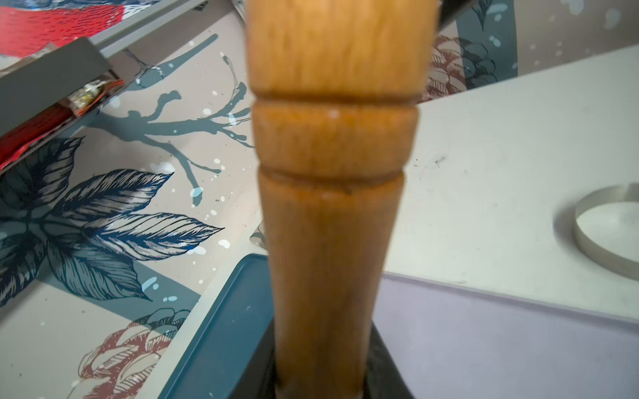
| the surface at (99, 371) vs the surface at (450, 340) depth delta | 160 mm. |
| d(the surface at (187, 13), the surface at (99, 371)) | 686 mm. |
| distance from the surface at (528, 359) to the surface at (231, 299) | 413 mm. |
